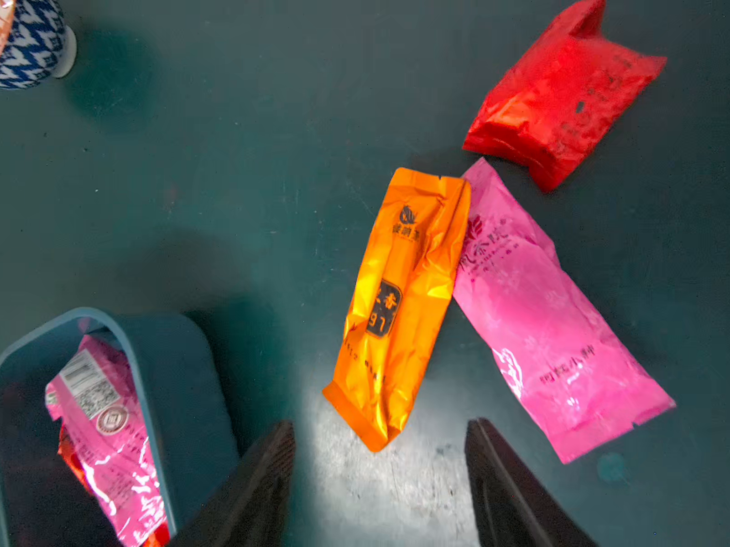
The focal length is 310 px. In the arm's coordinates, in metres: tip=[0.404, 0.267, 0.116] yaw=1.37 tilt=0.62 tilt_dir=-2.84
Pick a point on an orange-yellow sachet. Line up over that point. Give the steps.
Orange-yellow sachet: at (404, 286)
Going straight down, the gripper lands at: (408, 384)
Gap right in the image ~ -0.001 m
Gap up in the image ~ 0.048 m
Image right, in the arm's axes = (cos(yaw), sin(yaw)) = (cos(1.37), sin(1.37)) = (0.199, 0.980)
Image up, in the arm's axes = (-sin(yaw), cos(yaw)) = (-0.980, 0.199)
Move = gap right * image right + gap up * image up = -0.001 * (0.199, 0.980) + 0.048 * (-0.980, 0.199) = (-0.047, 0.009) m
New position = tip + move = (0.404, 0.267) + (-0.047, 0.009) = (0.357, 0.276) m
Length of the move = sqrt((-0.047)**2 + 0.009**2) = 0.048 m
Lined up to begin with (within 0.02 m)? 0.048 >= 0.02, so no
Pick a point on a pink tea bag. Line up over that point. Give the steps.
Pink tea bag: at (587, 394)
Going straight down, the gripper lands at: (408, 384)
Gap right in the image ~ 0.081 m
Gap up in the image ~ 0.002 m
Image right, in the arm's axes = (cos(yaw), sin(yaw)) = (cos(1.37), sin(1.37)) = (0.199, 0.980)
Image up, in the arm's axes = (-sin(yaw), cos(yaw)) = (-0.980, 0.199)
Move = gap right * image right + gap up * image up = 0.081 * (0.199, 0.980) + 0.002 * (-0.980, 0.199) = (0.014, 0.080) m
New position = tip + move = (0.404, 0.267) + (0.014, 0.080) = (0.418, 0.347) m
Length of the move = sqrt(0.014**2 + 0.080**2) = 0.081 m
Lined up to begin with (within 0.02 m)? 0.081 >= 0.02, so no
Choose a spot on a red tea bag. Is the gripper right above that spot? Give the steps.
Red tea bag: at (554, 105)
Going straight down, the gripper lands at: (408, 384)
Gap right in the image ~ 0.070 m
Gap up in the image ~ 0.127 m
Image right, in the arm's axes = (cos(yaw), sin(yaw)) = (cos(1.37), sin(1.37)) = (0.199, 0.980)
Image up, in the arm's axes = (-sin(yaw), cos(yaw)) = (-0.980, 0.199)
Move = gap right * image right + gap up * image up = 0.070 * (0.199, 0.980) + 0.127 * (-0.980, 0.199) = (-0.111, 0.094) m
New position = tip + move = (0.404, 0.267) + (-0.111, 0.094) = (0.293, 0.361) m
Length of the move = sqrt((-0.111)**2 + 0.094**2) = 0.145 m
Lined up (within 0.02 m)? 0.145 >= 0.02, so no
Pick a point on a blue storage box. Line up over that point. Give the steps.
Blue storage box: at (49, 511)
Going straight down, the gripper lands at: (408, 384)
Gap right in the image ~ -0.271 m
Gap up in the image ~ -0.110 m
Image right, in the arm's axes = (cos(yaw), sin(yaw)) = (cos(1.37), sin(1.37)) = (0.199, 0.980)
Image up, in the arm's axes = (-sin(yaw), cos(yaw)) = (-0.980, 0.199)
Move = gap right * image right + gap up * image up = -0.271 * (0.199, 0.980) + (-0.110) * (-0.980, 0.199) = (0.054, -0.287) m
New position = tip + move = (0.404, 0.267) + (0.054, -0.287) = (0.458, -0.020) m
Length of the move = sqrt(0.054**2 + (-0.287)**2) = 0.292 m
Lined up to begin with (within 0.02 m)? 0.292 >= 0.02, so no
